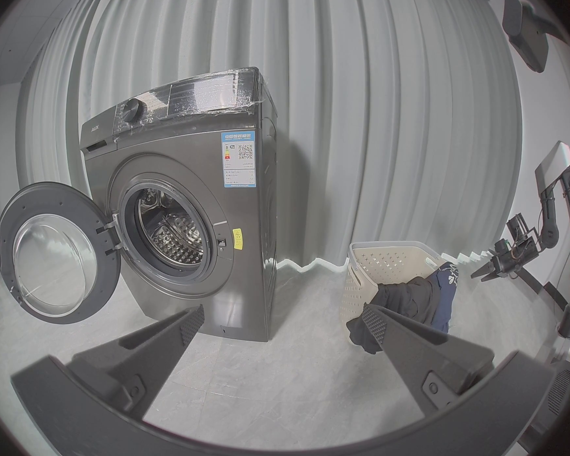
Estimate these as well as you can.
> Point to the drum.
(x=169, y=233)
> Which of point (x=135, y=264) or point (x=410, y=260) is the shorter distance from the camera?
point (x=135, y=264)
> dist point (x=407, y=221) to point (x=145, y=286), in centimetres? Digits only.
137.5
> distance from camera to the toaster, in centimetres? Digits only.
toaster not found
